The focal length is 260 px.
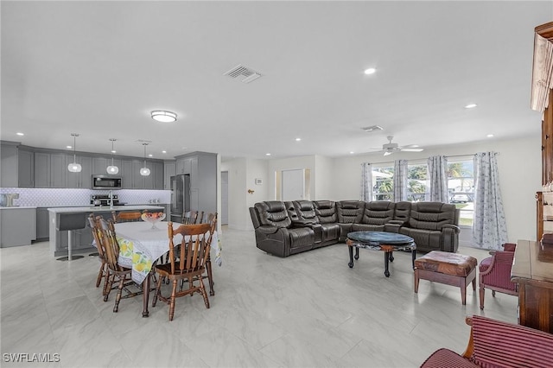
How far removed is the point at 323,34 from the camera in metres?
1.89

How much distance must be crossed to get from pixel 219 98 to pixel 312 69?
4.09ft

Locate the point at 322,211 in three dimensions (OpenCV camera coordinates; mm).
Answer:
(1262, 743, 7082)

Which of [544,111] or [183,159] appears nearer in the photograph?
[544,111]

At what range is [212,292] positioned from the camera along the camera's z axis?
126 inches

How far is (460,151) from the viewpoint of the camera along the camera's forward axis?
6.50 metres

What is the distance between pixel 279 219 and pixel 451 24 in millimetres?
4716

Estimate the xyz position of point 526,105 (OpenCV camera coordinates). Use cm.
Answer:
(336, -105, 348)

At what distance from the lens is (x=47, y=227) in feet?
22.2

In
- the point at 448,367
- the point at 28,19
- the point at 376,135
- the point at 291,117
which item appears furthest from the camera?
the point at 376,135

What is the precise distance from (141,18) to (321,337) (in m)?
2.84

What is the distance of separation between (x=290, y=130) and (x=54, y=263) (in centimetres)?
486

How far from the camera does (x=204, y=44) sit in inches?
79.0

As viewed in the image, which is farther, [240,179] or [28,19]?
[240,179]

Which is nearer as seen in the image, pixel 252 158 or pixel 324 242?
pixel 324 242

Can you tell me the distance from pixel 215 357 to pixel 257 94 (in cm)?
262

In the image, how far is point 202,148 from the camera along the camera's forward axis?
268 inches

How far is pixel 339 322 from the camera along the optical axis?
8.42 ft

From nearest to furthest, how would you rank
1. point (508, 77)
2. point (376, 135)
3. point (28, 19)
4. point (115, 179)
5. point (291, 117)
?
point (28, 19) < point (508, 77) < point (291, 117) < point (376, 135) < point (115, 179)

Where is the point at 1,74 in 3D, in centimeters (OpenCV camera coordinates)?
(-264, -105, 248)

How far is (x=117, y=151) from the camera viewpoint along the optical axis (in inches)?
289

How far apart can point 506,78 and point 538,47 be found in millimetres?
1686

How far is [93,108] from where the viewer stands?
351cm
